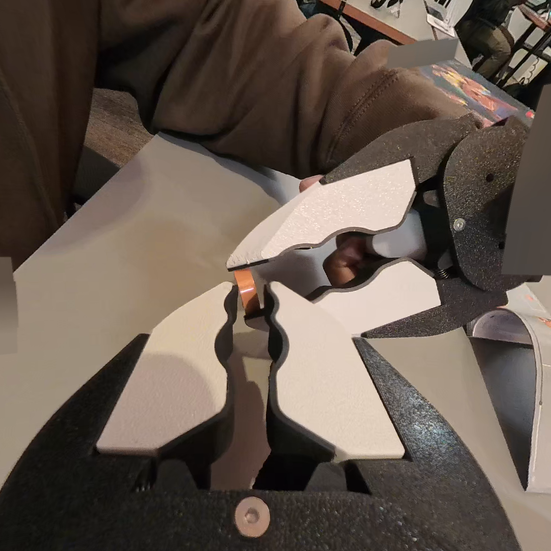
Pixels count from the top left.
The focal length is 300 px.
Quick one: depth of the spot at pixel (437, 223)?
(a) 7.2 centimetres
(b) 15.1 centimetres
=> b
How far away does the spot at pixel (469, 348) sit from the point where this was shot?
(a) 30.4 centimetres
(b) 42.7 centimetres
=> a
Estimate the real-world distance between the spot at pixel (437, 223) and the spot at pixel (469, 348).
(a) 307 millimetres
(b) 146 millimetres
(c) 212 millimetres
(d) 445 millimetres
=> c
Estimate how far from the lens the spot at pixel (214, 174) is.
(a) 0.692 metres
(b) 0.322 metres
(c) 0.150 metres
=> b
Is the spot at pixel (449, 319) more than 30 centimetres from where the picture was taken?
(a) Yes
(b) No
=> b
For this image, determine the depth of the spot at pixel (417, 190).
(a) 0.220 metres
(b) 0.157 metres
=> b
